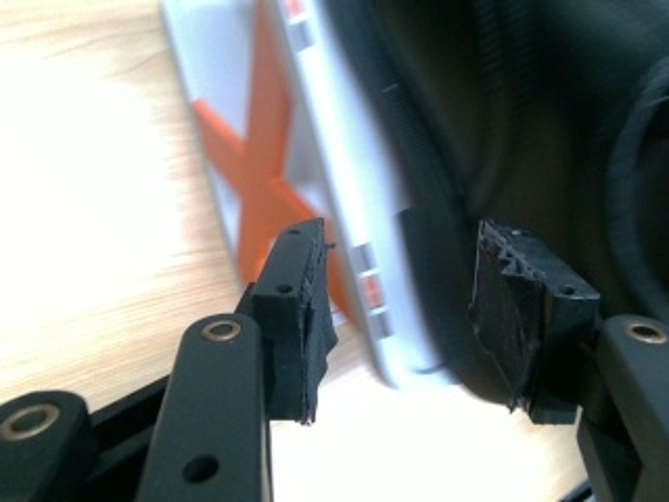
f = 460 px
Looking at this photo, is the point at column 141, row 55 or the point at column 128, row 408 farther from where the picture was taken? the point at column 141, row 55
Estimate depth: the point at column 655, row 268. 0.142 m
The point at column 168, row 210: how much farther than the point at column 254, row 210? 0.057 m
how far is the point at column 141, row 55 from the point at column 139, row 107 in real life 0.034 m
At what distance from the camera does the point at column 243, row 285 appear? 0.309 m
